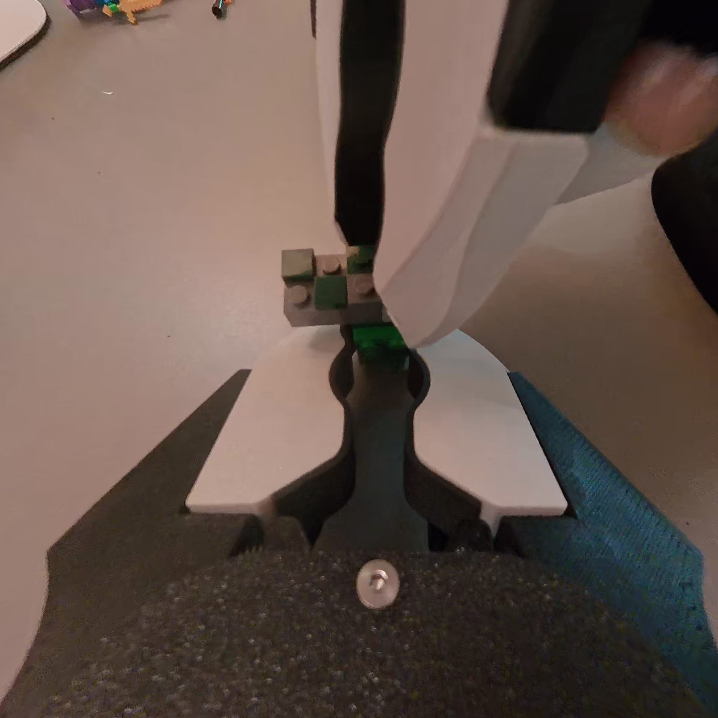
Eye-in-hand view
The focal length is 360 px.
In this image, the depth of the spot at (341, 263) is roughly 4 inches.
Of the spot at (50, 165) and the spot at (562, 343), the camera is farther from the spot at (50, 165).
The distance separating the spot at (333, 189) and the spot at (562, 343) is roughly 5 inches.
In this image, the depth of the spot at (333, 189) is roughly 3 inches.
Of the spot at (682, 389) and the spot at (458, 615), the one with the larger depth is the spot at (682, 389).
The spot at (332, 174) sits 3 inches from the camera.
